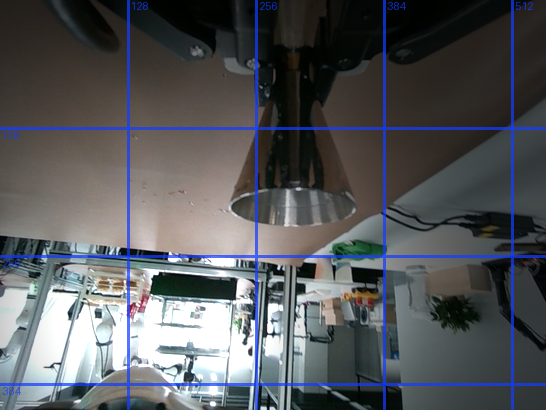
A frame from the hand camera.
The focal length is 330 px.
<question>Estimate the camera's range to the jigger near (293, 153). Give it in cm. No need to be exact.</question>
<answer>Estimated at 11cm.</answer>
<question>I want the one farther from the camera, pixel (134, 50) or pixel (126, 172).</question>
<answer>I'd go with pixel (126, 172).</answer>
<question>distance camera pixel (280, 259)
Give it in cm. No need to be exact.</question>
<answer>About 129cm from the camera.</answer>
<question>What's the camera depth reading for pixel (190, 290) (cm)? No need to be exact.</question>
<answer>The depth is 188cm.</answer>
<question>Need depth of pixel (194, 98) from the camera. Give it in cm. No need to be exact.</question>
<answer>Maybe 39cm.</answer>
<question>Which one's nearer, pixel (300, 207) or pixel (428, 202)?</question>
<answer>pixel (300, 207)</answer>
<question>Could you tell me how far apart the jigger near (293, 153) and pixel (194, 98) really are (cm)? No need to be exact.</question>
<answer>Approximately 32cm.</answer>
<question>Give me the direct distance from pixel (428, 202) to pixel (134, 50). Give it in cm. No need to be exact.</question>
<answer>Close to 60cm.</answer>
